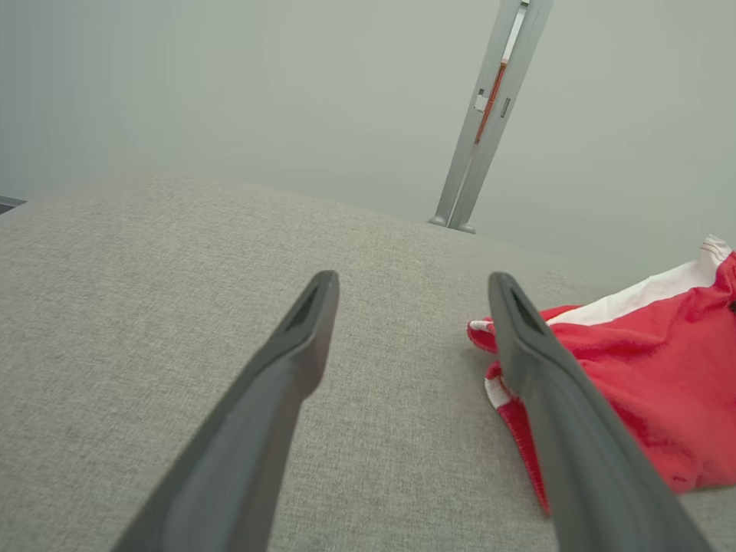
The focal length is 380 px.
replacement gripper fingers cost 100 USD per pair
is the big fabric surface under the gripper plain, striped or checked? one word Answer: Plain
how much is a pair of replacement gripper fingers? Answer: 100 USD
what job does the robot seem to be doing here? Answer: It seems to be handling a piece of clothing on a fabric-covered surface.
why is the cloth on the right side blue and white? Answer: It isn't blue, it's red and white.
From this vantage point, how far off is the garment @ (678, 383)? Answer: That's 260 mm.
